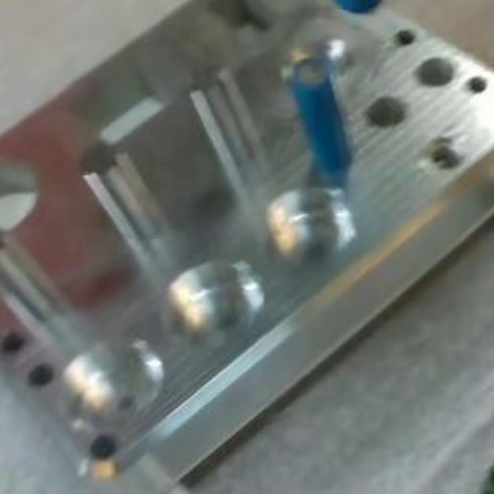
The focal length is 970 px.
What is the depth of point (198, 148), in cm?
42.1
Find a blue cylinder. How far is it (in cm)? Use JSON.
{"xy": [313, 88], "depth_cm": 36.8}
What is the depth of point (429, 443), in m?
0.393
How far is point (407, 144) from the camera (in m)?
0.400
